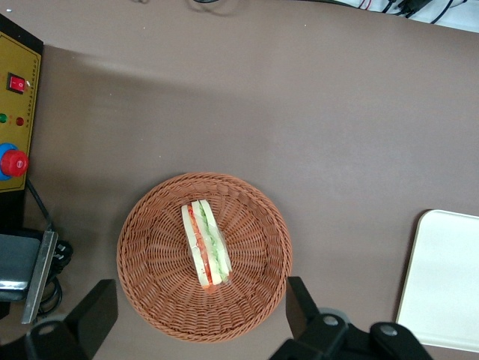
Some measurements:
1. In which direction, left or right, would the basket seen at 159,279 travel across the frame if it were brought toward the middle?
Right
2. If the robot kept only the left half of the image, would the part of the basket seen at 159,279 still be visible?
Yes
